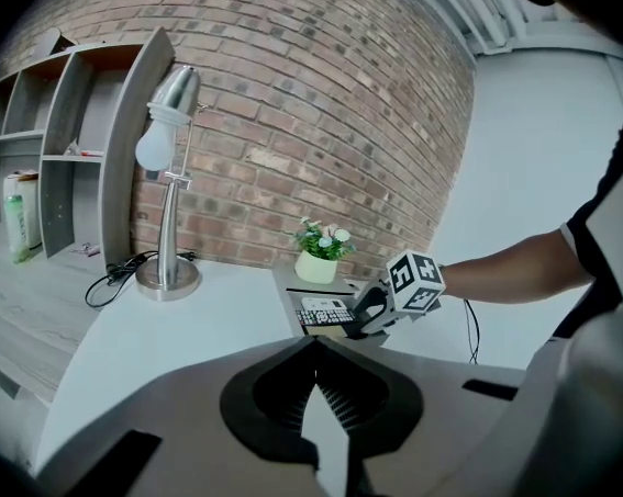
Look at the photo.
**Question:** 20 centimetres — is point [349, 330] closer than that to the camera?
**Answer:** no

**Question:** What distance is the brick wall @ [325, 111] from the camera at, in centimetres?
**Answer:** ~44.2 centimetres

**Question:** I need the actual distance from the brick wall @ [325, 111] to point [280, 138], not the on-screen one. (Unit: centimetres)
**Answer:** ~17.5 centimetres

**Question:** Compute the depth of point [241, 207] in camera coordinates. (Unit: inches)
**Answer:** ~18.5 inches

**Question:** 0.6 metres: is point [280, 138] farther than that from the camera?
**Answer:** no

